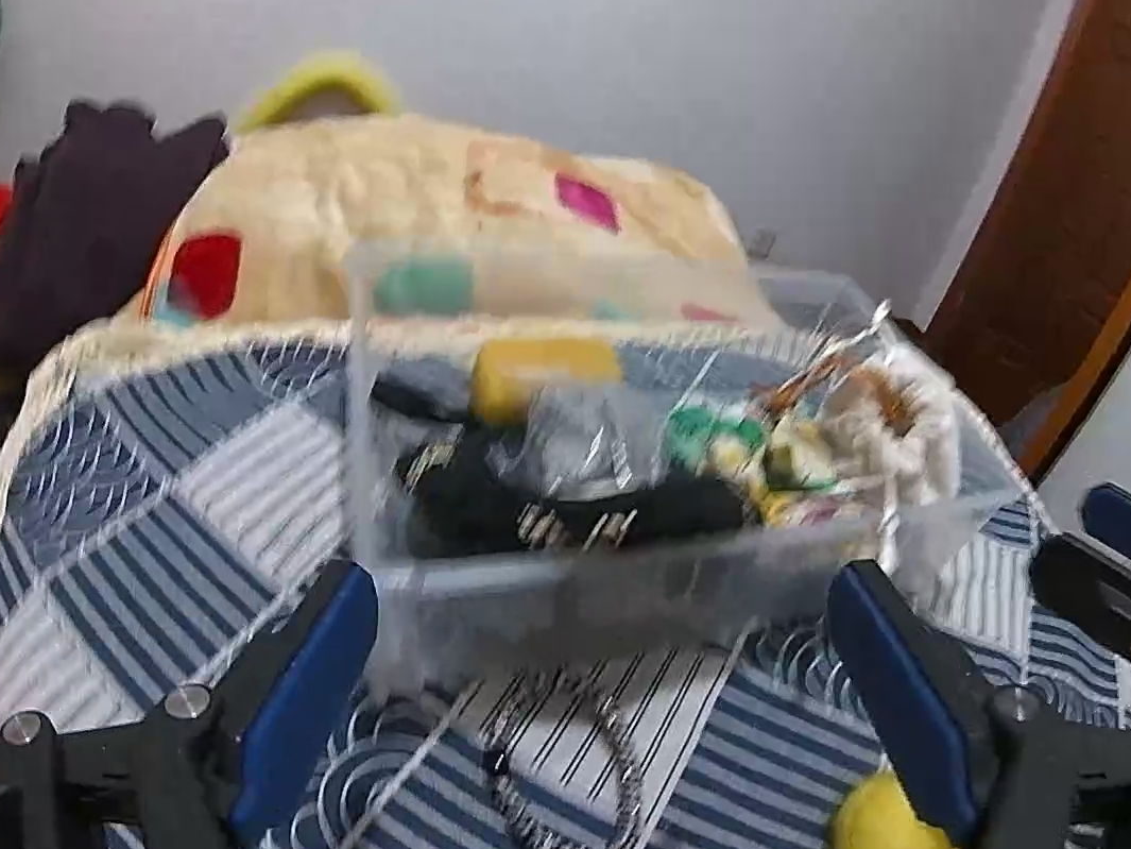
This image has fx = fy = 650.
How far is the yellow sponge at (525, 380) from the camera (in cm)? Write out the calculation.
True size ≈ 6.6 cm
Opposite edges: (472, 382), (621, 377)
Apparent size = sqrt((621 - 472)^2 + (382 - 377)^2) = 149 px
Depth = focal length * true size / apparent size = 650 * 6.6 / 149 = 28.8 cm
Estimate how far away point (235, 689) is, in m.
0.072
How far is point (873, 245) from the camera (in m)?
2.064
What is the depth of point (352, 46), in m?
1.224
